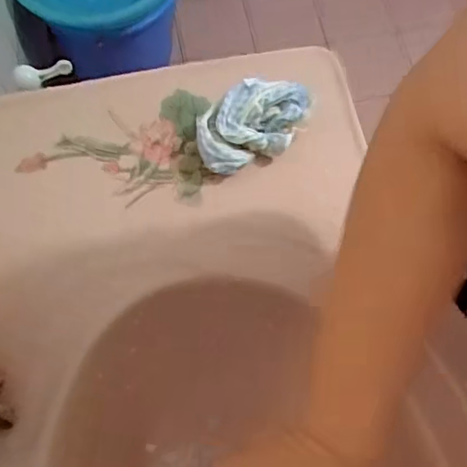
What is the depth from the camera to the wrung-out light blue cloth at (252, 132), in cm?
45.6
